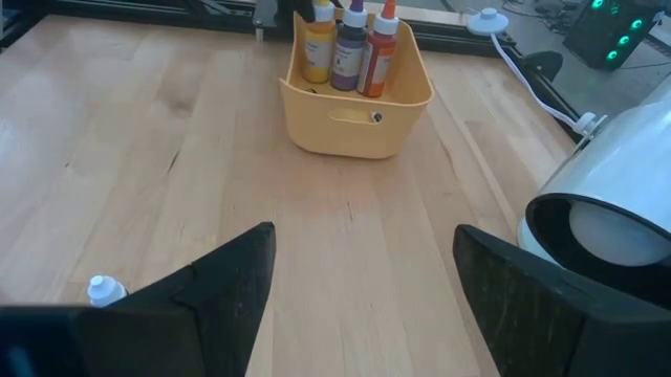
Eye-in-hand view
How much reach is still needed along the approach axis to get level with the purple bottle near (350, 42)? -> 0.315 m
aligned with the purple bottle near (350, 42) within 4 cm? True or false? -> false
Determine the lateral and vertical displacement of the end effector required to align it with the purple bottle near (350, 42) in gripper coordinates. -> 0.007 m right, then 0.073 m up
